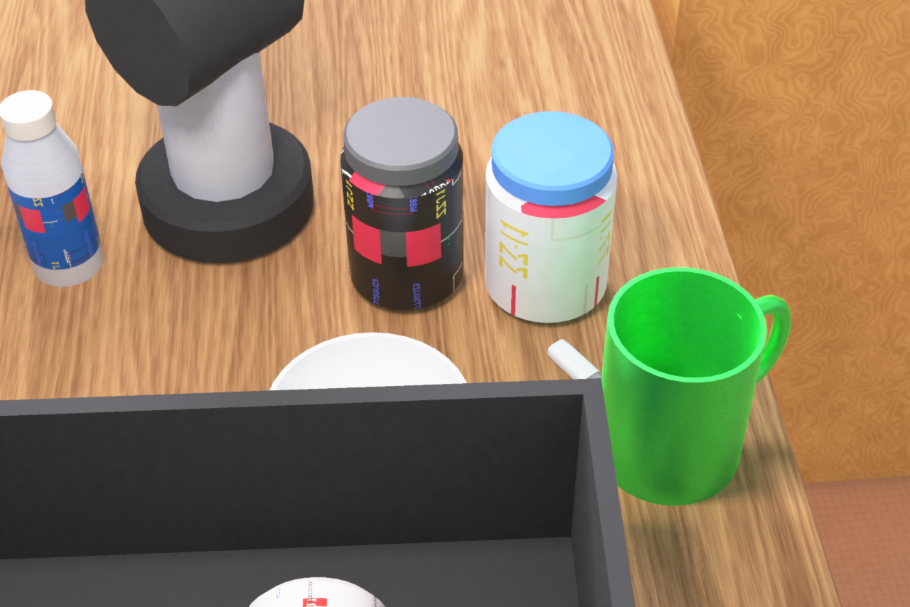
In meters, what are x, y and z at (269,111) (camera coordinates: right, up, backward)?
(-0.132, 0.136, -1.028)

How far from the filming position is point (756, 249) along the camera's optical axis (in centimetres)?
155.0

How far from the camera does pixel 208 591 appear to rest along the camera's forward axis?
0.749 meters

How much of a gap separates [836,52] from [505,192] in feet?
2.172

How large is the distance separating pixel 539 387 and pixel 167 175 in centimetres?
34.9

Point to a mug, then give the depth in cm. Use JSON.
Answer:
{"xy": [680, 416], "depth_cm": 73.3}

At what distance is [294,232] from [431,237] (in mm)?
124

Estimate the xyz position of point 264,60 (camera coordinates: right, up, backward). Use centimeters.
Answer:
(-14.1, 18.0, -107.0)

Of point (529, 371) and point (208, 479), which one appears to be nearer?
point (208, 479)

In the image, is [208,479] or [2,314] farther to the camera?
[2,314]

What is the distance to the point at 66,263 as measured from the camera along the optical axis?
894 millimetres

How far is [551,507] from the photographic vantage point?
0.751 meters

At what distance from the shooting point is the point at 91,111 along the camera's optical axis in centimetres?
102.9

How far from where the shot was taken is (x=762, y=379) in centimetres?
85.0

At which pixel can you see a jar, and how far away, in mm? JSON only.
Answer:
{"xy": [549, 216], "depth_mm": 814}

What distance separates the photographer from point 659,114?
3.356ft

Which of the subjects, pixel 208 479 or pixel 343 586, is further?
pixel 208 479

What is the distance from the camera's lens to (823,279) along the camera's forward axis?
1.593m

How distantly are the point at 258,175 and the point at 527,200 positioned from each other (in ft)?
0.633
